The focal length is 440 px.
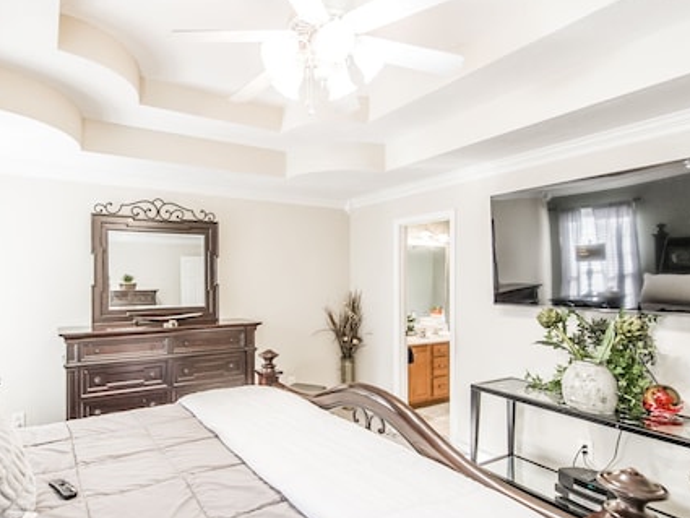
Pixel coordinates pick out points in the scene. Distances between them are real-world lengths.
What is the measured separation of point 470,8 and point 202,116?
1610 mm

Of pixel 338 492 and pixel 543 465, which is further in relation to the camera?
pixel 543 465

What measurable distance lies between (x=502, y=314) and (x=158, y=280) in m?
2.73

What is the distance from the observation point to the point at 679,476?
8.60ft

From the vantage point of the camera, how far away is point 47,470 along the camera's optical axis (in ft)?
4.39

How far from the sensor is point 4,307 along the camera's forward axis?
9.62 ft

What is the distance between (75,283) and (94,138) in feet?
3.80

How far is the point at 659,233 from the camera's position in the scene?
2.62 meters

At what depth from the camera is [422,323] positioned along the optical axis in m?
5.73

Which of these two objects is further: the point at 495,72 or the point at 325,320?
the point at 325,320

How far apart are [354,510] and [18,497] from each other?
89 cm

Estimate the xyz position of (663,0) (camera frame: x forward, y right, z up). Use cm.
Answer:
(199, 121, 100)

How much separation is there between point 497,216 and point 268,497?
8.74ft

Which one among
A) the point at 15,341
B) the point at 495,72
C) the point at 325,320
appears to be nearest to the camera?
the point at 495,72

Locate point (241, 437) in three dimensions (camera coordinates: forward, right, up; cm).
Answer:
(165, -41, -70)

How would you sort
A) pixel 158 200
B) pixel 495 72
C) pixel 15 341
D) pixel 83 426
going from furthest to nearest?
1. pixel 158 200
2. pixel 15 341
3. pixel 495 72
4. pixel 83 426

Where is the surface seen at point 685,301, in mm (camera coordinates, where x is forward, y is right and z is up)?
(2540, 1708, -227)

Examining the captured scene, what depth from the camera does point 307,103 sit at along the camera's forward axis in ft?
6.43

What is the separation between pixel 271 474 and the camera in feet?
4.50

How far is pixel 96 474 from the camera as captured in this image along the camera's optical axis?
52.4 inches

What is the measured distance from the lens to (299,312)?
14.6ft

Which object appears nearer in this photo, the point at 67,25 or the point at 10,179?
the point at 67,25

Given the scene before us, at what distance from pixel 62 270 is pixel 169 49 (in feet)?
6.36
